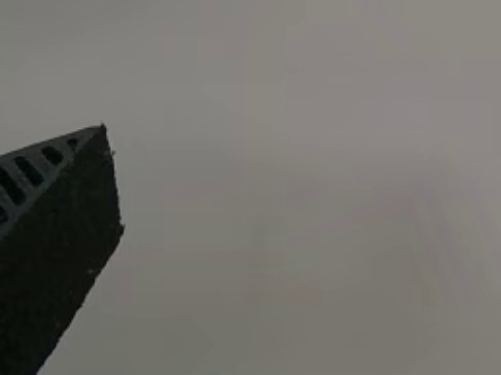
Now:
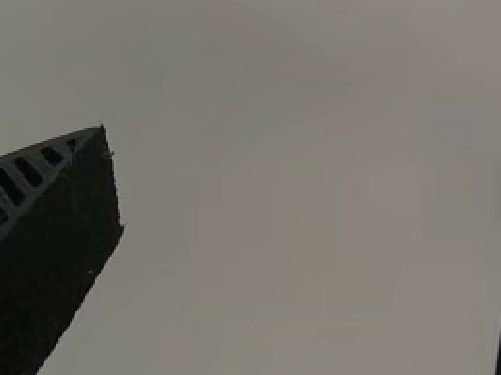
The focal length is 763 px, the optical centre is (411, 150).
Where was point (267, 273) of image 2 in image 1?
[400, 3]
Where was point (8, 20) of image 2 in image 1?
out of view
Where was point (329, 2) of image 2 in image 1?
out of view
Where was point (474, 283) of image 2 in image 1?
out of view
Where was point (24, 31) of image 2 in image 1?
out of view
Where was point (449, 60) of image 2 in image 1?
out of view
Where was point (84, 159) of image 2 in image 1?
on the gripper
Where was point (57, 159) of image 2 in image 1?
on the gripper
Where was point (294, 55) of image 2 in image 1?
out of view
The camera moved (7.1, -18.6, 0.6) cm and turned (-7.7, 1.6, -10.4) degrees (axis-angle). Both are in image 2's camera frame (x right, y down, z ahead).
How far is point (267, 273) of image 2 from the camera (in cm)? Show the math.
Same point in image 1: (400, 3)
Lens distortion: small
With the camera's turn undone = (400, 3) rotated by (7.7, -1.6, 10.4) degrees = (415, -108)
Parallax in y = -108 - 273 = -381 px
Pixels from centre = -108 - 150 = -258 px
Depth = (focal length · move down - pixels from centre · move ahead) / parallax = (763 · (-18.6) - (-258) · 0.6) / (-381) = (-14191.8 - (-154.8)) / (-381) = -14037 / (-381) = 36.8 cm
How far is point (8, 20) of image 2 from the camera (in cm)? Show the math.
Same point in image 1: out of view, so can't triangulate
Depth by eye ≈ 41.9 cm
